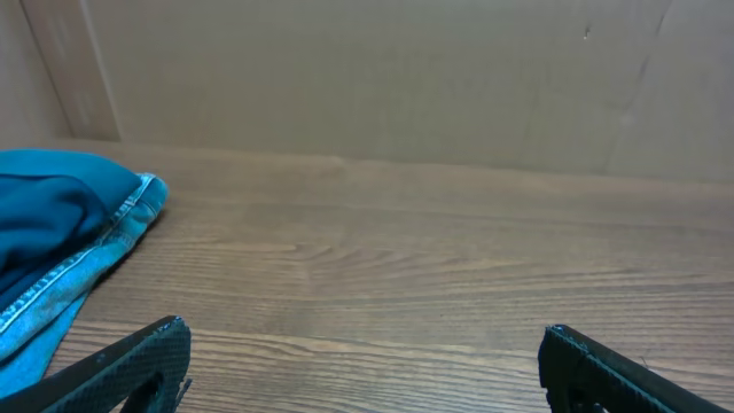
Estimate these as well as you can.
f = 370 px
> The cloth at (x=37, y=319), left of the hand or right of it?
Left
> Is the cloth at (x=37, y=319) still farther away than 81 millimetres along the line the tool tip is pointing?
Yes
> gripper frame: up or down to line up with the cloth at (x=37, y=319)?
Down
